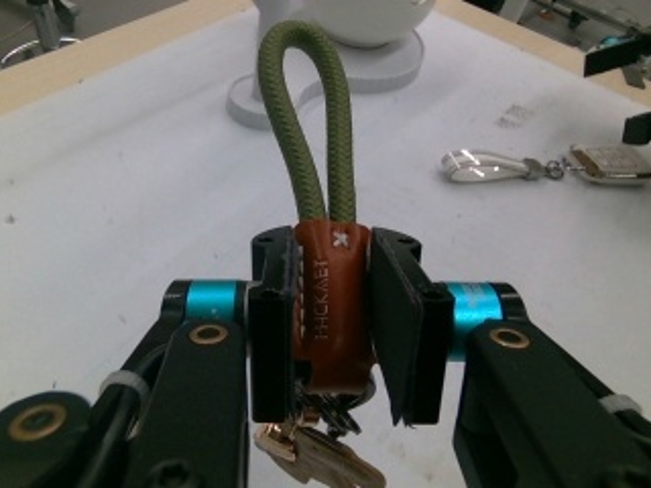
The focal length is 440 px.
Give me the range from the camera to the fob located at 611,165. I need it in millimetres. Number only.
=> 362
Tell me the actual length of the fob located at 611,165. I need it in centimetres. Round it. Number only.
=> 6
